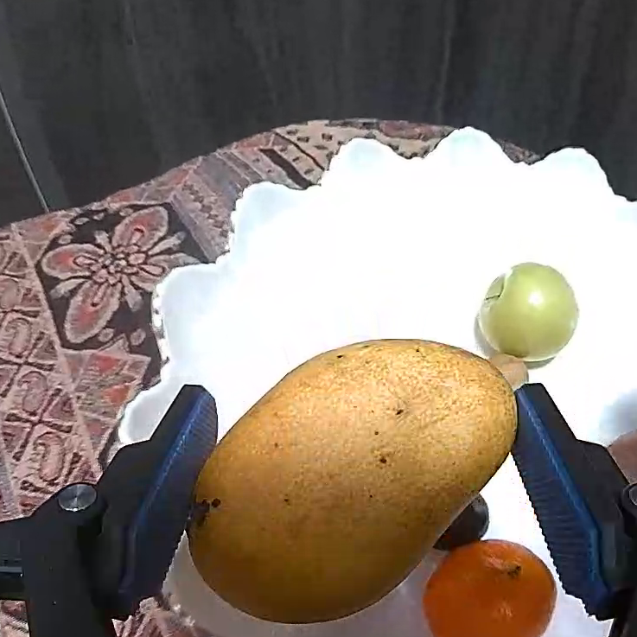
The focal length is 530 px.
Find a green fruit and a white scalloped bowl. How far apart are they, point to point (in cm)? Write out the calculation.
Green fruit: at (528, 317), depth: about 22.6 cm
White scalloped bowl: at (398, 247), depth: about 27.9 cm
Gap in the image plane: about 6.3 cm
Depth gap = 27.9 - 22.6 = 5.3 cm
Total distance = sqrt(gap in the image plane^2 + depth gap^2) = sqrt(6.3^2 + 5.3^2) = 8.2 cm
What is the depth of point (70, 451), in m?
0.218
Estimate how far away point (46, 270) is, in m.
0.294
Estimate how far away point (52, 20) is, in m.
0.311
